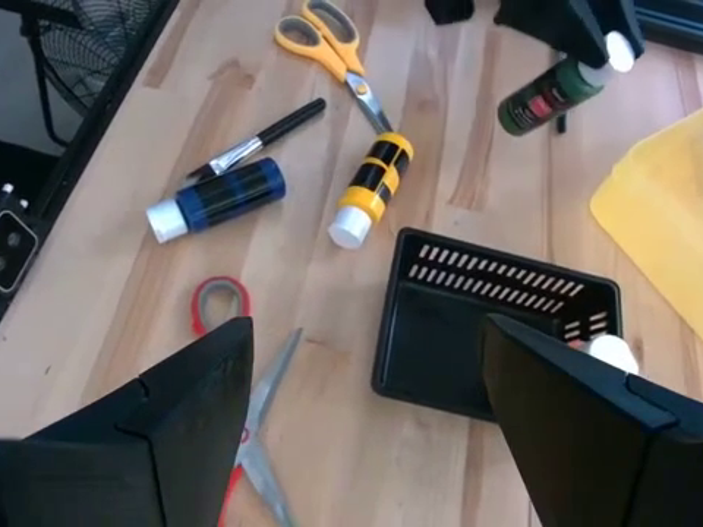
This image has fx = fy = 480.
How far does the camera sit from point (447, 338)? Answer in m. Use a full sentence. From where the picture was taken, point (447, 338) is about 0.35 m away.
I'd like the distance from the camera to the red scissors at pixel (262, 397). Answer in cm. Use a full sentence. The camera is separated from the red scissors at pixel (262, 397) by 31 cm.
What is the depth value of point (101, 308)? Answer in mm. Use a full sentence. The distance between the lens and point (101, 308) is 313 mm.
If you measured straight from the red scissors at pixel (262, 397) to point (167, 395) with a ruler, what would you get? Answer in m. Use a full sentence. The 3D distance between the red scissors at pixel (262, 397) and point (167, 395) comes to 0.25 m.
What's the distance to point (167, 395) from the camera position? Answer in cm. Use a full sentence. Point (167, 395) sits 7 cm from the camera.
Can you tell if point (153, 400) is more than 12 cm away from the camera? No.
